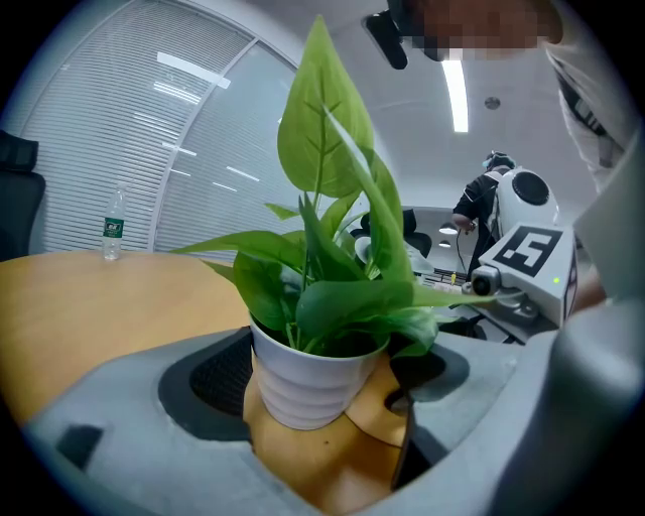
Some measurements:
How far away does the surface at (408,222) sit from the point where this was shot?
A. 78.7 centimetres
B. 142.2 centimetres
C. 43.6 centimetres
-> A
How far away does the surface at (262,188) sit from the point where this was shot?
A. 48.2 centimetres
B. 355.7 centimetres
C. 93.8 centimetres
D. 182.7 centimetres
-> C
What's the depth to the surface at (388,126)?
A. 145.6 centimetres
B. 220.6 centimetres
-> B
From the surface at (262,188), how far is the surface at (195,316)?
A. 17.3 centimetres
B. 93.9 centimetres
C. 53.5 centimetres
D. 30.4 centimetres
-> B
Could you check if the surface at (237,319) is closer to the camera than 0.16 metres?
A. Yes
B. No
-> B
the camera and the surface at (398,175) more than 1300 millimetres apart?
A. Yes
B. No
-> A
